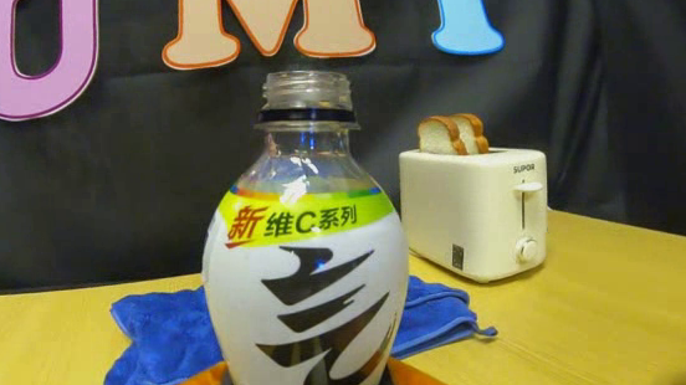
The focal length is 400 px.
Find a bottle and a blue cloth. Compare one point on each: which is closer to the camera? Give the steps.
Bottle: pixel (306, 249), depth ≈ 8.2 cm
Blue cloth: pixel (174, 348), depth ≈ 27.4 cm
Depths: 8.2 < 27.4
Closer: bottle
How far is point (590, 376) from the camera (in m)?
0.200
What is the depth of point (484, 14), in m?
0.687
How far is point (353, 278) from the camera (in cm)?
8.4
